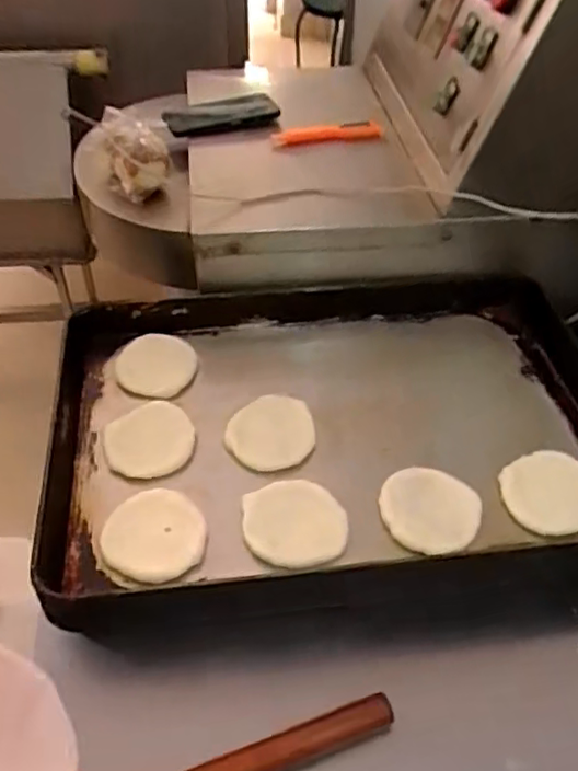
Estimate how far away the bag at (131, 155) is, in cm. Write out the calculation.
Edges: (120, 109), (136, 203)
True span ≈ 12.7 cm
Span in pixels = sqrt((136 - 120)^2 + (203 - 109)^2) = 95 px
Focal length ≈ 690 px
Distance = focal length * true span / span in pixels = 690 * 12.7 / 95 = 92.2 cm
